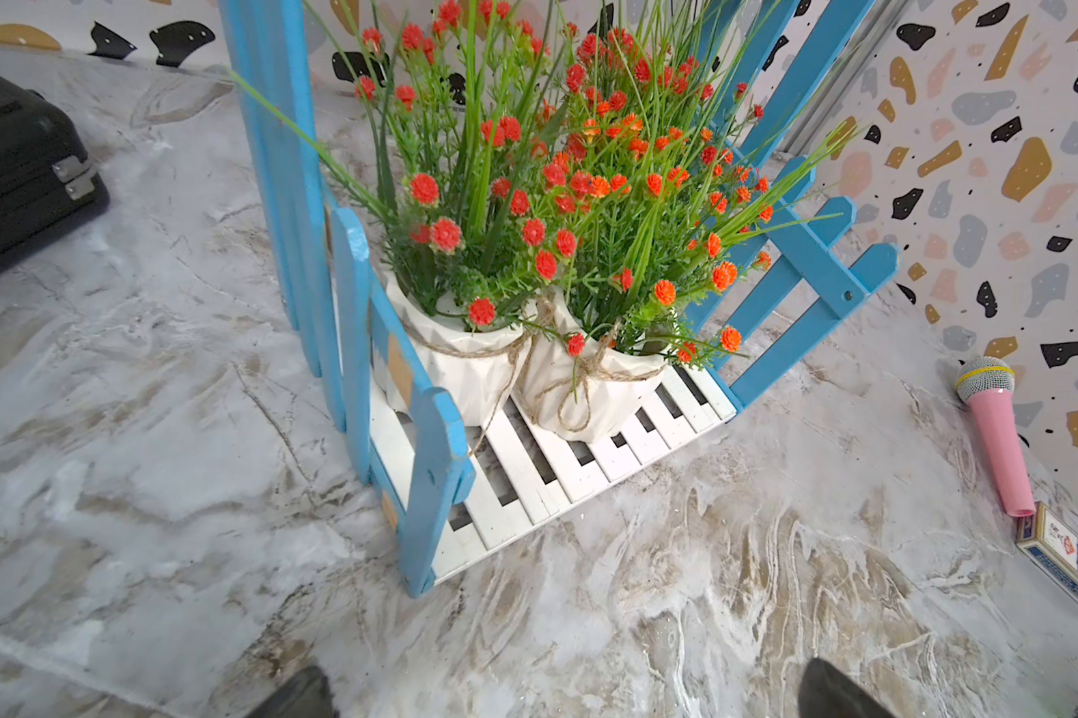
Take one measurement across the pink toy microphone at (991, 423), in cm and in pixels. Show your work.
Physical span ≈ 16.8 cm
Edges: (980, 357), (1006, 513)
Apparent span = √((1006 - 980)² + (513 - 357)²) = 158 px
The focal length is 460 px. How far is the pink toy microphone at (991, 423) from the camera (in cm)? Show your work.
Depth = focal length × physical span / apparent span = 460 × 16.8 / 158 = 48.9 cm
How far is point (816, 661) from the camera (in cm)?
9.2
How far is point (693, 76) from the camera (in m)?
0.26
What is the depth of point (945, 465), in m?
0.47
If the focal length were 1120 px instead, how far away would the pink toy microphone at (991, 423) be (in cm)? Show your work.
Depth = focal length × physical span / apparent span = 1120 × 16.8 / 158 = 119.1 cm
